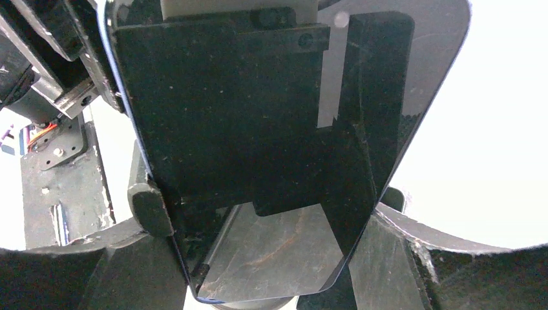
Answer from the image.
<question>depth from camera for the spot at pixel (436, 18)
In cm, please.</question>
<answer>6.0 centimetres</answer>
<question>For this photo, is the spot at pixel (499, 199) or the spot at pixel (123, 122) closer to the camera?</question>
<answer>the spot at pixel (499, 199)</answer>
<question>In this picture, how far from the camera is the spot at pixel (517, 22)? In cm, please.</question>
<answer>32.5 centimetres</answer>
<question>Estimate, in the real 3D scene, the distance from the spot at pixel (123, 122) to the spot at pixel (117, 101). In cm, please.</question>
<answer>31.0 centimetres</answer>
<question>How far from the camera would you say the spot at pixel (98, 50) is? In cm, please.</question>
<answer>9.4 centimetres</answer>
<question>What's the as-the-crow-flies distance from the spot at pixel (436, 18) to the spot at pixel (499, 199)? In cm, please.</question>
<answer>27.7 centimetres</answer>
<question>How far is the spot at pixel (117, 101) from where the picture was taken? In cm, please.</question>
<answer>12.6 centimetres</answer>
